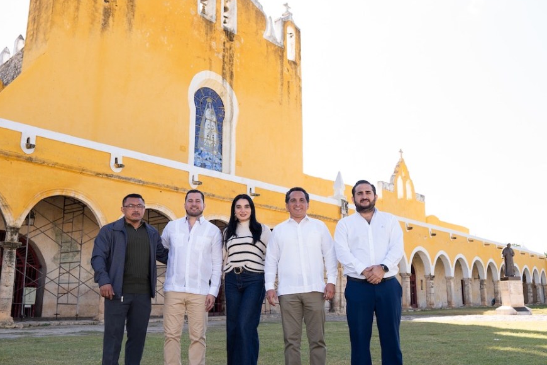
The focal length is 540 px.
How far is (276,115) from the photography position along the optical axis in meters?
18.8

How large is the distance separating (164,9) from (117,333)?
13743mm

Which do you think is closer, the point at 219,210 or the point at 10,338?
the point at 10,338

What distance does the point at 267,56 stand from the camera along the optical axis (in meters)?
19.0

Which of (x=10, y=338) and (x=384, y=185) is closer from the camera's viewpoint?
(x=10, y=338)

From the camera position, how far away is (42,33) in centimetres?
1366

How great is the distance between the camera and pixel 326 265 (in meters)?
3.84

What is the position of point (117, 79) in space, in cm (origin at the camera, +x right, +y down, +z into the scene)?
(-412, -272, 1436)

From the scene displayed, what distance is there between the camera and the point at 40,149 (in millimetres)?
10973

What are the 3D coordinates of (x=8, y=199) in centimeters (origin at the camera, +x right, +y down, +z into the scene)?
(-509, 32, 1039)

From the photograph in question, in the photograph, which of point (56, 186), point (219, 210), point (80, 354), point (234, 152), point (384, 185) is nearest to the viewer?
point (80, 354)

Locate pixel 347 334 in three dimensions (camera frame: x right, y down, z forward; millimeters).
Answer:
(1142, 2349, 8405)

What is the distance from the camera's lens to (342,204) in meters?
18.4

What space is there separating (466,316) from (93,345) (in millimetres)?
11067

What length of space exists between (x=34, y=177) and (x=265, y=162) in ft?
27.9

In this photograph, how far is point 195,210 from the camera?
394 cm

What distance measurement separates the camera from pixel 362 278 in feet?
12.0

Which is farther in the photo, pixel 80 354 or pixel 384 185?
pixel 384 185

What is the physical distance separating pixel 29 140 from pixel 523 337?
943 centimetres

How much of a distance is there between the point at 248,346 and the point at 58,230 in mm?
11222

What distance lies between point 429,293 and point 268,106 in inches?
453

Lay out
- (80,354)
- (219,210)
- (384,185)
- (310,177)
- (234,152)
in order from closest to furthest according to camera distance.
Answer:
1. (80,354)
2. (219,210)
3. (234,152)
4. (310,177)
5. (384,185)

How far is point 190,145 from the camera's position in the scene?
15.7m
